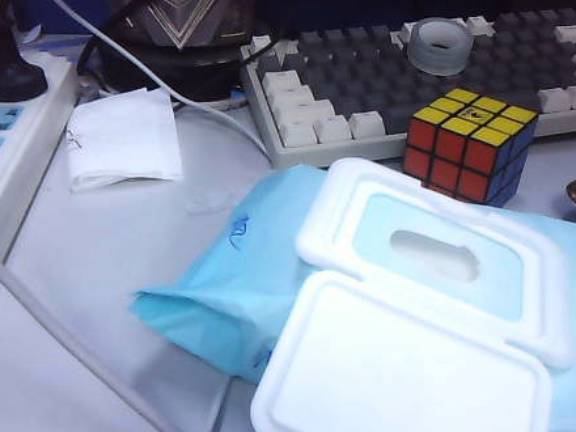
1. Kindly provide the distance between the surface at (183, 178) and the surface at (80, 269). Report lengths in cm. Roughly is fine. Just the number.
10
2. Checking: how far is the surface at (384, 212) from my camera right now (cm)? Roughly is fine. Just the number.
23
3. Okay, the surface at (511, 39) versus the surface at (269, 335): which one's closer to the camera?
surface at (269, 335)
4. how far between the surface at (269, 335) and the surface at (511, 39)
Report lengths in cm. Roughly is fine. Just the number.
34
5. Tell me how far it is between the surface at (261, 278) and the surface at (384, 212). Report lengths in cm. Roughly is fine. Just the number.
5
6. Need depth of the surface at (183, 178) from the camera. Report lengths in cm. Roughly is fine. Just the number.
39
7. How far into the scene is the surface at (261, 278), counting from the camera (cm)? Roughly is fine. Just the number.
23
